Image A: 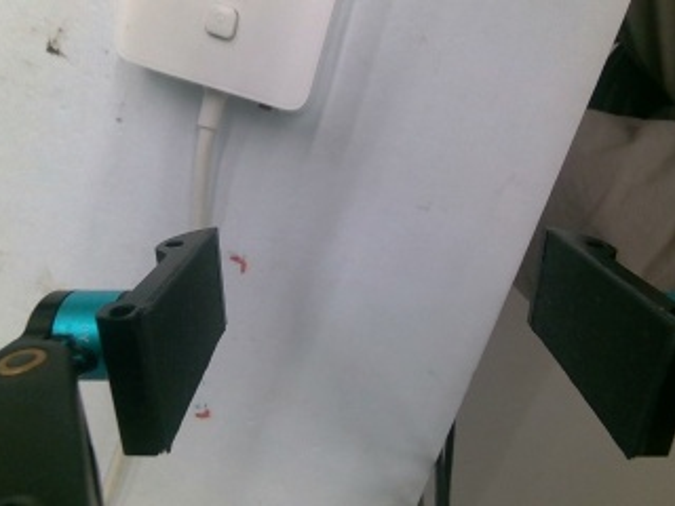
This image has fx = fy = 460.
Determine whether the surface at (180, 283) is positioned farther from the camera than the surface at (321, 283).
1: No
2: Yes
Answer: 1: No
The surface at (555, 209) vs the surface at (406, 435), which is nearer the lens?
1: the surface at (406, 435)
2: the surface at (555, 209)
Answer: 1: the surface at (406, 435)
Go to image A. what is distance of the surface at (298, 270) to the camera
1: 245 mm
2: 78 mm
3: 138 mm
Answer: 1: 245 mm
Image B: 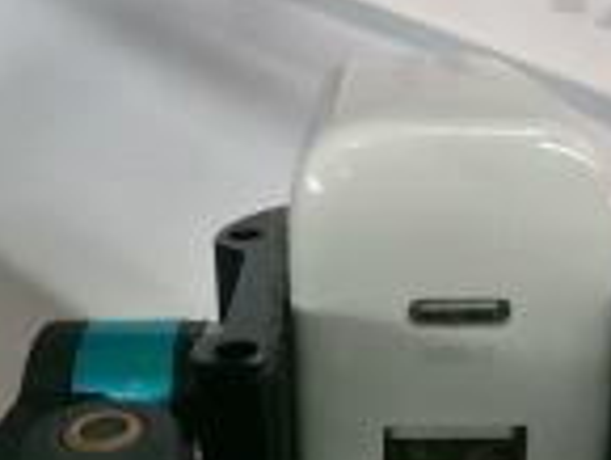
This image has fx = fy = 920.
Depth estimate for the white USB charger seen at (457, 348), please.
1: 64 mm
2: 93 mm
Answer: 2: 93 mm
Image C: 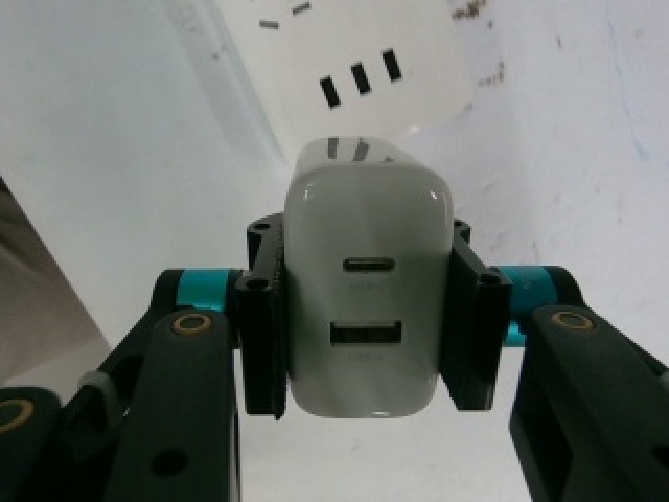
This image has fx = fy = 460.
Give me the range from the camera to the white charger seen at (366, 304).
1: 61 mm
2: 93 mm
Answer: 2: 93 mm
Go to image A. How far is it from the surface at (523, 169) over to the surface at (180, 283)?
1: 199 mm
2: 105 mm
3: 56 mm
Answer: 1: 199 mm
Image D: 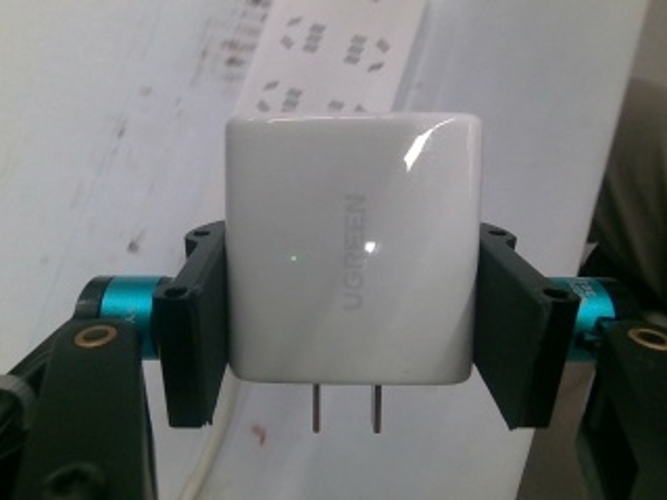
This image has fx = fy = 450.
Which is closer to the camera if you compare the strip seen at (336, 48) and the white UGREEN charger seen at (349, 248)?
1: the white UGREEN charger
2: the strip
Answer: 1: the white UGREEN charger
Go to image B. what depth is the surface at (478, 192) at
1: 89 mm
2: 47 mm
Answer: 1: 89 mm
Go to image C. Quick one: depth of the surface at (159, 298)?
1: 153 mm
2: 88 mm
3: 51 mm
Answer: 2: 88 mm
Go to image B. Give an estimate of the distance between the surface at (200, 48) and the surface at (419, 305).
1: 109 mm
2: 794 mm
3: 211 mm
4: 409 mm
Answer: 3: 211 mm
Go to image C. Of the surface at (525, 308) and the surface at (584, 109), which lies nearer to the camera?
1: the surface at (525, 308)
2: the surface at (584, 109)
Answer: 1: the surface at (525, 308)
